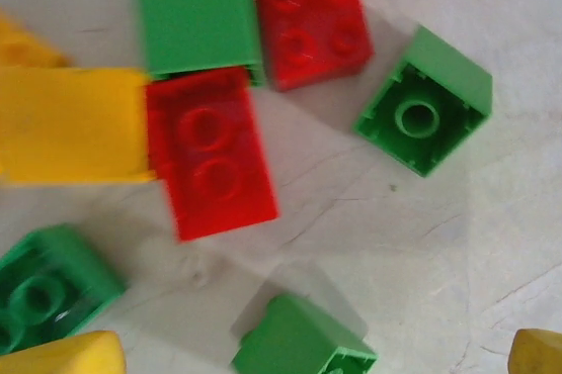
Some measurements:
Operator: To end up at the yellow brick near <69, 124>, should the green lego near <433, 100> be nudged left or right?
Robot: Left
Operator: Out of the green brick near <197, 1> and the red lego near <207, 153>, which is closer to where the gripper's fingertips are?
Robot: The red lego
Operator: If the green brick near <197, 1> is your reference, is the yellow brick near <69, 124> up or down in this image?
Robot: Down
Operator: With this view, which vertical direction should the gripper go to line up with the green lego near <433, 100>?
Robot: Up
